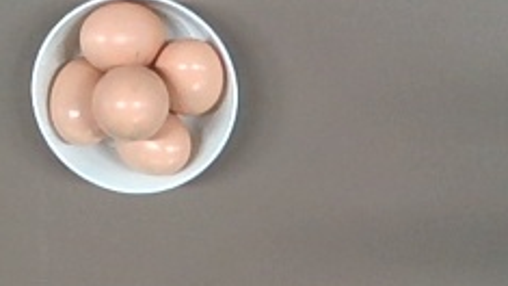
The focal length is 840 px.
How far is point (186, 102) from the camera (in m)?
0.489
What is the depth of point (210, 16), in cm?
51.4
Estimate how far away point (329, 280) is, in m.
0.574
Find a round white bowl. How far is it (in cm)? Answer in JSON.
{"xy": [100, 165], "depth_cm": 50.6}
